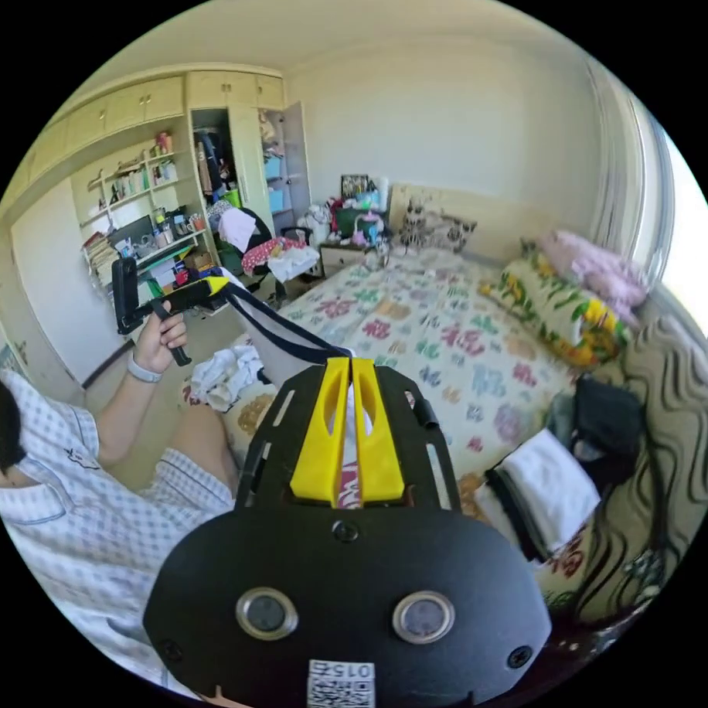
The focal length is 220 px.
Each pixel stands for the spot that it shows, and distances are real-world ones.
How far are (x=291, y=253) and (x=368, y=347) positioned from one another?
1.23 meters

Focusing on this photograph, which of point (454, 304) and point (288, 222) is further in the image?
point (288, 222)

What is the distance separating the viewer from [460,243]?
5.450 ft

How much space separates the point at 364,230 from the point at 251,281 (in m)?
1.54

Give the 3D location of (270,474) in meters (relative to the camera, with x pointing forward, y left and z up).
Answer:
(0.060, 0.027, -0.038)

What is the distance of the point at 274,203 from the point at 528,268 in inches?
111.87

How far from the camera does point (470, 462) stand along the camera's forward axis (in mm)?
527

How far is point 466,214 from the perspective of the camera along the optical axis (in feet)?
5.33

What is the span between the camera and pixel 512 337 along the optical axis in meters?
0.96

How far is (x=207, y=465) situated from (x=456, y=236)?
85.74 inches

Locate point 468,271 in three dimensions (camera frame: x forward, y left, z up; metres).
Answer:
(1.553, -0.913, 0.667)

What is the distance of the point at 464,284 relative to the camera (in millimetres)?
1388

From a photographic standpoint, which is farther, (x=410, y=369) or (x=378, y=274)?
(x=378, y=274)

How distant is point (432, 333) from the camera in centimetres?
96.9

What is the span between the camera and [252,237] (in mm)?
1657

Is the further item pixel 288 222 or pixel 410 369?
pixel 288 222

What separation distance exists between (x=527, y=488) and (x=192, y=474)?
779mm

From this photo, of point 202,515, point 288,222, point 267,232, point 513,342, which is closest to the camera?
point 202,515

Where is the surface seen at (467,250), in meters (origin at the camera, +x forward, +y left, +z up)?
(1.768, -1.060, 0.982)

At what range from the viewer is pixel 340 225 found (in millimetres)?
2057

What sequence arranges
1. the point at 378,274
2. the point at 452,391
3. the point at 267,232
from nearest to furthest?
the point at 452,391
the point at 378,274
the point at 267,232

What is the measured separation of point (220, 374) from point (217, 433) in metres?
0.25

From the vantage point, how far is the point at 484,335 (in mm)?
967
